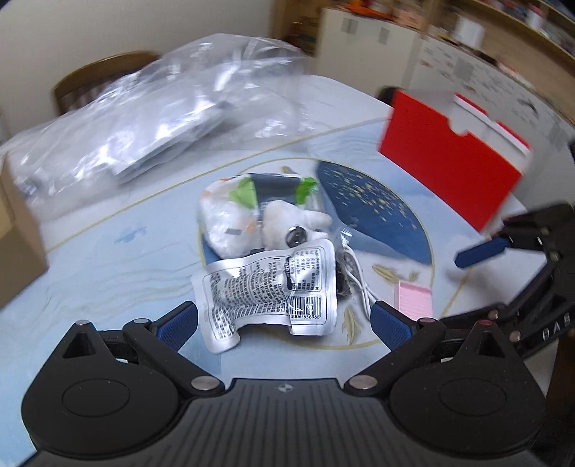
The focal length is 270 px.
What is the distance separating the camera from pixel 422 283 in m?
0.24

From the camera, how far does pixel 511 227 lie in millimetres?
178

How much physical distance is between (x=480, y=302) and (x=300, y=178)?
0.23 metres

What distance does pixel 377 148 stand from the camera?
0.40m

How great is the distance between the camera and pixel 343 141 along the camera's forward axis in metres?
0.40

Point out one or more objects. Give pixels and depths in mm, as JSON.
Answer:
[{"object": "silver foil packet", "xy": [273, 287], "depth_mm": 177}, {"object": "white plush toy", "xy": [289, 223], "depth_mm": 215}, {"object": "wooden chair", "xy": [101, 75], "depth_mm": 703}]

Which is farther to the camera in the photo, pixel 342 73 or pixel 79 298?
pixel 342 73

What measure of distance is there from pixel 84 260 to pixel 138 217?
75 mm

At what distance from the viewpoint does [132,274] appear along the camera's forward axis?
0.21 metres

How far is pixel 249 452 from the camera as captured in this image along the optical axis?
1.52 inches

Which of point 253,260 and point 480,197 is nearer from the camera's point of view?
point 253,260

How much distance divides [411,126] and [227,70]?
25.8cm

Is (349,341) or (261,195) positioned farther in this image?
(261,195)

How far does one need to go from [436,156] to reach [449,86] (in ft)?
5.96

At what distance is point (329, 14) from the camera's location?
1827 millimetres

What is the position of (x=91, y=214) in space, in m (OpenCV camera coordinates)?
(-0.219, -0.028, 0.248)

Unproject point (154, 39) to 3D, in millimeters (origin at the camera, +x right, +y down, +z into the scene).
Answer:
(-525, -809, 764)

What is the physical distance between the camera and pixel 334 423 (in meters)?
0.05
